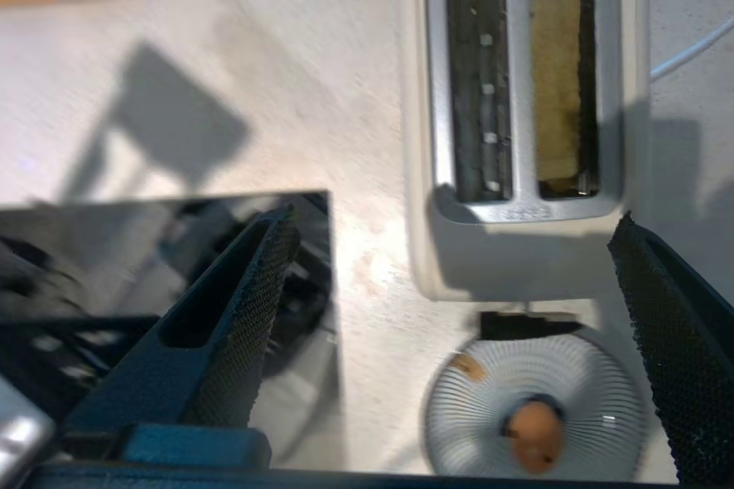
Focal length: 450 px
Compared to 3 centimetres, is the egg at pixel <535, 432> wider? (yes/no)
yes
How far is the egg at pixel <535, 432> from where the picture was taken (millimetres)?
366
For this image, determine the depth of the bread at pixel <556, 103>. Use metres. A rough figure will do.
0.22
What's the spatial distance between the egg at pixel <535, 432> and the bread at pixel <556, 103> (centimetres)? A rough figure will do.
27
